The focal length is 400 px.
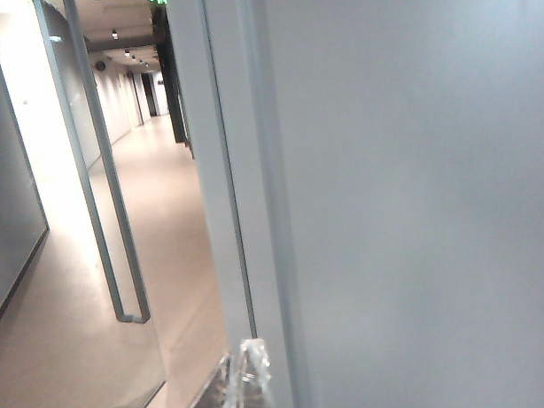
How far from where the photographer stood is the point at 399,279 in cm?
28.2

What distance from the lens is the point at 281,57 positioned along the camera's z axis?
0.26 m

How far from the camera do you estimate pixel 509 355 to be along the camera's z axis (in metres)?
0.28

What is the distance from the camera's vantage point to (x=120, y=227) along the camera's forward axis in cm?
150.2

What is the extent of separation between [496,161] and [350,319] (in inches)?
5.79

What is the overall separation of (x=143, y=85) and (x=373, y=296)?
19.000 feet

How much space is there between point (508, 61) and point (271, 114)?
5.72 inches

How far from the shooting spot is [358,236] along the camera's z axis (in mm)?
280

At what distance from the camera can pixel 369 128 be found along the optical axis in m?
0.26

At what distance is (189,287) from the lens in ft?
8.81

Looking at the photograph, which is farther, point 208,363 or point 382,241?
point 208,363

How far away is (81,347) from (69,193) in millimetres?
3598

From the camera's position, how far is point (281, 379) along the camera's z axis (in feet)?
1.04

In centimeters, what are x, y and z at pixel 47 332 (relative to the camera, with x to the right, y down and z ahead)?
(-126.2, 72.2, 229.2)

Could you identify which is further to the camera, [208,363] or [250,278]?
[208,363]

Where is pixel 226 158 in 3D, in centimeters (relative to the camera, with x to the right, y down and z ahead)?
(-3.2, -3.2, 28.1)

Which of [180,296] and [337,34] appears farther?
[180,296]

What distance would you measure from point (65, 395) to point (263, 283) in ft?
6.21

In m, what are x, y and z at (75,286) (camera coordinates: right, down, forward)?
(-1.361, 0.572, 2.827)

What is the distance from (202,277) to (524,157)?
2677mm

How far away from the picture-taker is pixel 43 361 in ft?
6.67
